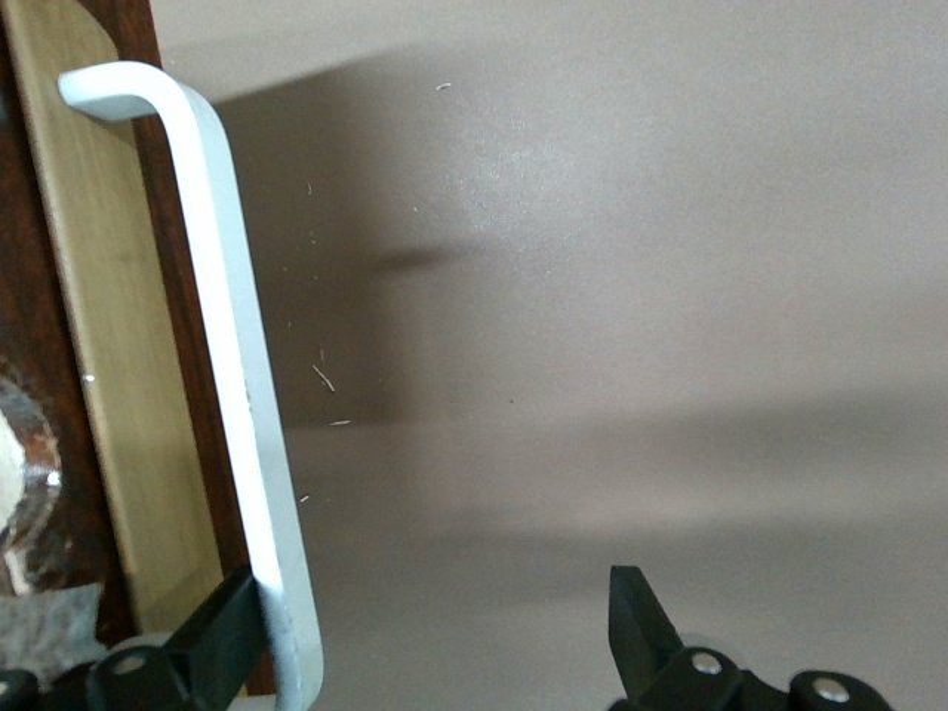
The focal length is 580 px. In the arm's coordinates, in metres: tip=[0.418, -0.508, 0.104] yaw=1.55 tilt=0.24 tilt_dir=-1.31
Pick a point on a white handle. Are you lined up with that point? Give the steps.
White handle: at (239, 372)
Where the gripper would land: (510, 456)
Error right in the image ≈ -0.037 m
Error up in the image ≈ 0.065 m
Image right, in the arm's axes = (cos(yaw), sin(yaw)) = (cos(1.55), sin(1.55)) = (0.021, 1.000)
Image up, in the arm's axes = (-sin(yaw), cos(yaw)) = (-1.000, 0.021)
Move = error right × image right + error up × image up = -0.037 × (0.021, 1.000) + 0.065 × (-1.000, 0.021) = (-0.066, -0.036) m
Target = tip + move = (0.418, -0.508) + (-0.066, -0.036) = (0.352, -0.544) m
Length of the move = √((-0.066)² + (-0.036)²) = 0.075 m
Lined up (within 0.02 m)? 0.075 ≥ 0.02, so no
